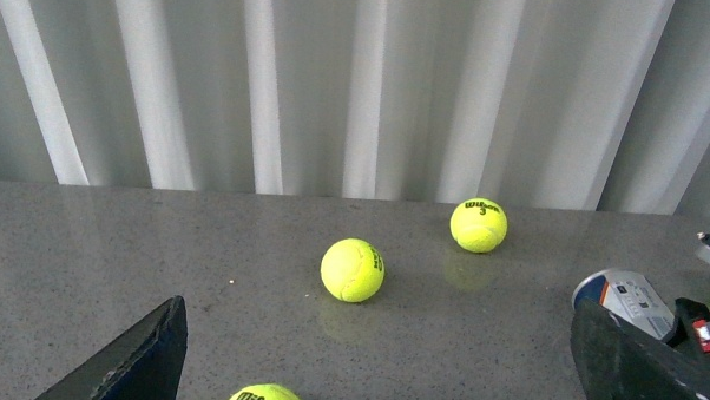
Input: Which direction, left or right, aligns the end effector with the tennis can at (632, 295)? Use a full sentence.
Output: The lateral correction needed for the tennis can at (632, 295) is to the right.
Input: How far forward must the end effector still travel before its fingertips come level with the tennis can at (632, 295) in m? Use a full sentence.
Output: The gripper's remaining advance to be level with the tennis can at (632, 295) is 0.248 m.
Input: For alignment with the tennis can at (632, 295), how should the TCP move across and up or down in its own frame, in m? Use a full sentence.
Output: The alignment correction needed for the tennis can at (632, 295) in the gripper's frame is 0.260 m to the right and 0.199 m down.
